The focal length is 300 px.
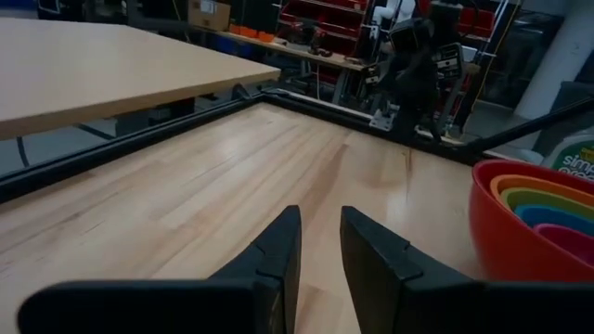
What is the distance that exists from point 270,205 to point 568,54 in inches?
215.29

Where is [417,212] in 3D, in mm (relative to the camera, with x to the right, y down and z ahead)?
(173, 63, 441)

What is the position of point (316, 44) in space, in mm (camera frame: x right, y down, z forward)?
(158, -1190, 2835)

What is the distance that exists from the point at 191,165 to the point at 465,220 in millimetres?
415

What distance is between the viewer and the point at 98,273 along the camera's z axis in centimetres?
25.0

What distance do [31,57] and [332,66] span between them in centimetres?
232.7

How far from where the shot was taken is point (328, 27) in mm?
3456

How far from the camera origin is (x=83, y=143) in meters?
0.443

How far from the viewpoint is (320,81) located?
10.918 ft

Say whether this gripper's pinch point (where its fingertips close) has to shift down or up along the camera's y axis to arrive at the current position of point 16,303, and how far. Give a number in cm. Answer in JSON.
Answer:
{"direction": "down", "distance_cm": 7.8}

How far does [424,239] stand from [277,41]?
2812mm

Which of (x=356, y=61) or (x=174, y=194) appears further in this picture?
(x=356, y=61)

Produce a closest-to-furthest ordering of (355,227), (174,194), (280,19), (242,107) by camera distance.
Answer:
(355,227) < (174,194) < (242,107) < (280,19)

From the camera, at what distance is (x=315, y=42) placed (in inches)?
111.17

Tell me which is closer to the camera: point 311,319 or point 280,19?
point 311,319

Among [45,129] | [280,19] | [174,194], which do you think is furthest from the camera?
[280,19]

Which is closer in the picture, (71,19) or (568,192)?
(568,192)

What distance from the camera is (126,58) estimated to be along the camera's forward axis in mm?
744

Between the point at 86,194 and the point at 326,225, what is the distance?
277mm

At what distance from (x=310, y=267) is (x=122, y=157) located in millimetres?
305

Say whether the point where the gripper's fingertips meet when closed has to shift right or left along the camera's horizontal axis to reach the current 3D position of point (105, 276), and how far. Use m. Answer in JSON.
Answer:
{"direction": "left", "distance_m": 0.172}

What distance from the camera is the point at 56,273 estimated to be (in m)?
0.241

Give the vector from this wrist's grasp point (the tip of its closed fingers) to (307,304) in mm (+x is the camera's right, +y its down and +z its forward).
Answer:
(-3, 99, 153)

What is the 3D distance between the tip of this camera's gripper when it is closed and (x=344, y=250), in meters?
0.014

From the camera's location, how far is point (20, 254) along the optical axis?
251 millimetres

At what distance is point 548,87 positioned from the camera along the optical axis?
13.911 ft

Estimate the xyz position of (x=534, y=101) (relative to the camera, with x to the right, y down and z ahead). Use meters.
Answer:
(3.469, -1.009, 4.390)
